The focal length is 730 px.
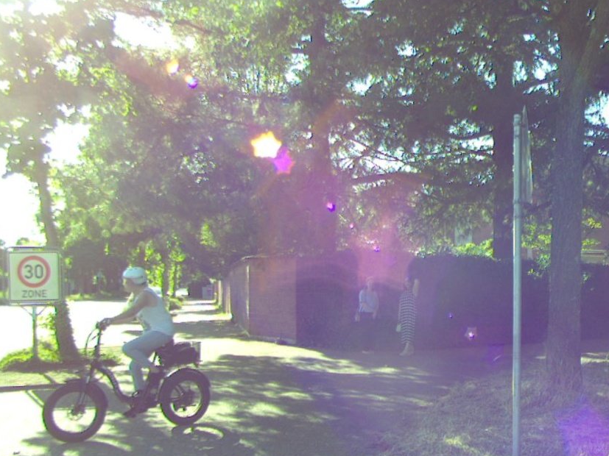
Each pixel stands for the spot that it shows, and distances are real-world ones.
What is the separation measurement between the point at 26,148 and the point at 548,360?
876cm

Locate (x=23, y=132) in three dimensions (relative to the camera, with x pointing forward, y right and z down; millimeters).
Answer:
(12973, -4475, -1466)

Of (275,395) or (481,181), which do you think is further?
(481,181)

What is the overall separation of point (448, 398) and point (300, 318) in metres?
7.99

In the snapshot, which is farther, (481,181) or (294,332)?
(294,332)

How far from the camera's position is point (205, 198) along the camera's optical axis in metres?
13.0

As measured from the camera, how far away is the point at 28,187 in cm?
1434

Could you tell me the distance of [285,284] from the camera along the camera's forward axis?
662 inches

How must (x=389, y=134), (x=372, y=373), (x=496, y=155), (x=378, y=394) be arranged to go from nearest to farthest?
(x=378, y=394) → (x=372, y=373) → (x=389, y=134) → (x=496, y=155)

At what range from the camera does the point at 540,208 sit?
1303 inches

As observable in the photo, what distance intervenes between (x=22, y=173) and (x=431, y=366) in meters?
8.06

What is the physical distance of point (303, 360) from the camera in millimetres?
13402

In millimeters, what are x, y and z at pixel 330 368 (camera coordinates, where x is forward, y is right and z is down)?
(12269, 458, 2288)

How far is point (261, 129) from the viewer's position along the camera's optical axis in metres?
13.6

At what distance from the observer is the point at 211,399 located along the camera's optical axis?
843 cm

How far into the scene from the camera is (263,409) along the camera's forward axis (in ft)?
29.3

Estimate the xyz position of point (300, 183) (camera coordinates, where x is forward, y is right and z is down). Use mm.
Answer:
(12675, -29, -715)

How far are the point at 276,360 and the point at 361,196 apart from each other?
3.34m

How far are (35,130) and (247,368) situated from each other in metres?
5.00

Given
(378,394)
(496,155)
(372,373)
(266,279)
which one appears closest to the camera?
(378,394)

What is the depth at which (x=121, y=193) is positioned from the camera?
40.2 feet

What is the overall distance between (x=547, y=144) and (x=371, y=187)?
1201 cm

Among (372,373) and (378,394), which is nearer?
(378,394)
